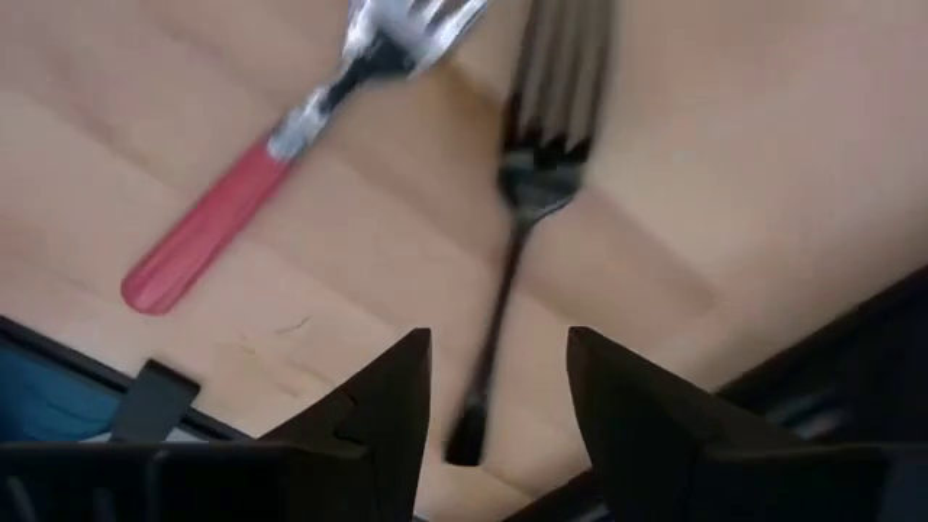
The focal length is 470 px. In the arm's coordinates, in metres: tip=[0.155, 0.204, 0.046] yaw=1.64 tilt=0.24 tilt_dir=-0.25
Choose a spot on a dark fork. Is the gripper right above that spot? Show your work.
Dark fork: pixel (518, 218)
Going straight down, the gripper lands at: (505, 231)
Error right in the picture ~ 0.003 m
Error up in the picture ~ 0.007 m
Picture right, in the arm's axes = (cos(yaw), sin(yaw)) = (cos(1.64), sin(1.64)) = (-0.069, 0.998)
Picture up, in the arm's axes = (-sin(yaw), cos(yaw)) = (-0.998, -0.069)
Move = error right * picture right + error up * picture up = 0.003 * (-0.069, 0.998) + 0.007 * (-0.998, -0.069) = (-0.007, 0.003) m
Target = tip + move = (0.155, 0.204) + (-0.007, 0.003) = (0.148, 0.207) m
Distance to move = sqrt((-0.007)**2 + 0.003**2) = 0.008 m
Lined up (within 0.02 m)? 0.008 < 0.02, so yes
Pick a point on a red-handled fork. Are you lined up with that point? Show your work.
Red-handled fork: pixel (268, 173)
Going straight down, the gripper lands at: (505, 231)
Error right in the picture ~ -0.075 m
Error up in the picture ~ 0.018 m
Picture right, in the arm's axes = (cos(yaw), sin(yaw)) = (cos(1.64), sin(1.64)) = (-0.069, 0.998)
Picture up, in the arm's axes = (-sin(yaw), cos(yaw)) = (-0.998, -0.069)
Move = error right * picture right + error up * picture up = -0.075 * (-0.069, 0.998) + 0.018 * (-0.998, -0.069) = (-0.013, -0.076) m
Target = tip + move = (0.155, 0.204) + (-0.013, -0.076) = (0.142, 0.128) m
Distance to move = sqrt((-0.013)**2 + (-0.076)**2) = 0.077 m
Lined up (within 0.02 m)? 0.077 >= 0.02, so no
